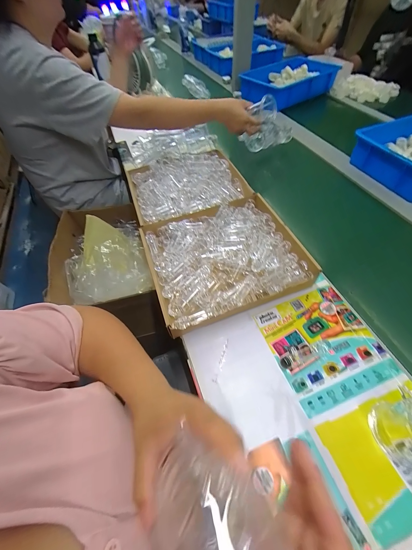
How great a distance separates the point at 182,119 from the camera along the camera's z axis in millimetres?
687

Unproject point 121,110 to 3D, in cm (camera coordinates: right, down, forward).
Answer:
(-24.2, -47.0, 65.7)

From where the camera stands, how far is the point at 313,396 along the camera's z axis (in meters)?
0.372

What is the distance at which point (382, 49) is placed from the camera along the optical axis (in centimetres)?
129.9

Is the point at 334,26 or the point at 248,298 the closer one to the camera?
the point at 248,298

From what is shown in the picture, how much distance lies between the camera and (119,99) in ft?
2.108

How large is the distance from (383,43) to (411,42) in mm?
245

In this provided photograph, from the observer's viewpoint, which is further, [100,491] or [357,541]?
[357,541]

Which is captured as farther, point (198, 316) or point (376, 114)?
point (376, 114)

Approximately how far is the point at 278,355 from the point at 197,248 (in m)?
0.270

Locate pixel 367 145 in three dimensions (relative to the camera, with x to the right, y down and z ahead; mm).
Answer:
(460, -369, 653)

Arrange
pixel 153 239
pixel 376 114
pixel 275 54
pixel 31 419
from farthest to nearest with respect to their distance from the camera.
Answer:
pixel 275 54 → pixel 376 114 → pixel 153 239 → pixel 31 419

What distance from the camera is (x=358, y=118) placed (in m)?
1.072

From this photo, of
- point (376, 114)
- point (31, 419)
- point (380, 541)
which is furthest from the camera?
point (376, 114)

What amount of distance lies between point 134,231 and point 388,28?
1783 mm

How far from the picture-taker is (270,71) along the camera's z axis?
1.206 metres

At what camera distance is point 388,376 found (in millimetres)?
377

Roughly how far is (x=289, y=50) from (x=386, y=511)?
7.140 feet

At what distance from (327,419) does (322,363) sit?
0.083 meters

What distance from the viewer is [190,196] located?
2.040ft

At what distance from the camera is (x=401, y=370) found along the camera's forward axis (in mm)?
382

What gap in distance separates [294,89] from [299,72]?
182mm

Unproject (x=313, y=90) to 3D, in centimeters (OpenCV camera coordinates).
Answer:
(51.0, -87.2, 108.7)
